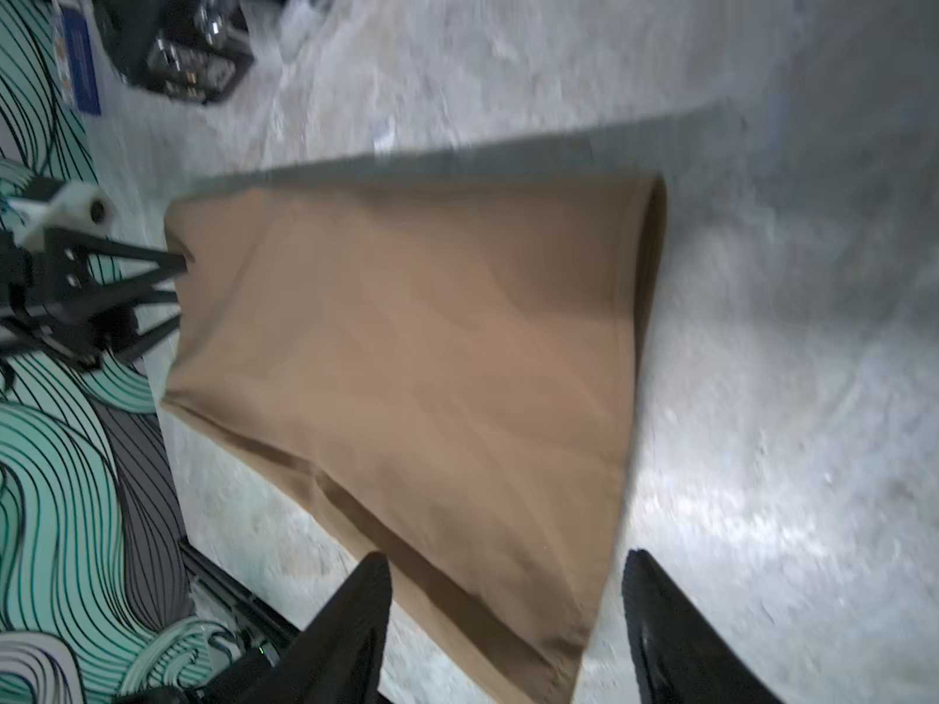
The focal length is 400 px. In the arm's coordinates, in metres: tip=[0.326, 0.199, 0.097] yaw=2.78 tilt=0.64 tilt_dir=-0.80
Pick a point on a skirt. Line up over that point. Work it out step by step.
Skirt: pixel (411, 365)
Going straight down, the gripper lands at: (612, 441)
Offset right in the image ≈ -0.105 m
Offset up in the image ≈ 0.018 m
Image right, in the arm's axes = (cos(yaw), sin(yaw)) = (cos(2.78), sin(2.78)) = (-0.935, 0.354)
Image up, in the arm's axes = (-sin(yaw), cos(yaw)) = (-0.354, -0.935)
Move = offset right × image right + offset up × image up = -0.105 × (-0.935, 0.354) + 0.018 × (-0.354, -0.935) = (0.092, -0.054) m
New position = tip + move = (0.326, 0.199) + (0.092, -0.054) = (0.418, 0.145) m
Length of the move = √(0.092² + (-0.054)²) = 0.107 m
Lined up already (within 0.02 m)? 0.107 ≥ 0.02, so no
